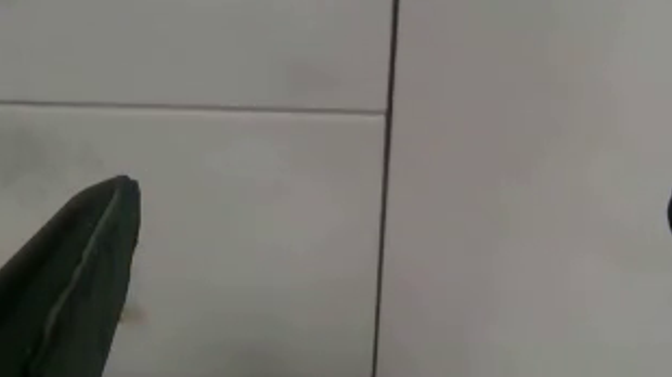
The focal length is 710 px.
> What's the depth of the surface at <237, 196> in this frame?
approximately 36.4 cm
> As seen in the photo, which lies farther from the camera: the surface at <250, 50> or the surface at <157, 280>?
the surface at <157, 280>
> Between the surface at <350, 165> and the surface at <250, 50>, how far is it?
approximately 8.1 cm
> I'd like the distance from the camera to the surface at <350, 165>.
approximately 34.6 cm
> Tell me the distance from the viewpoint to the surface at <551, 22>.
approximately 28.1 cm
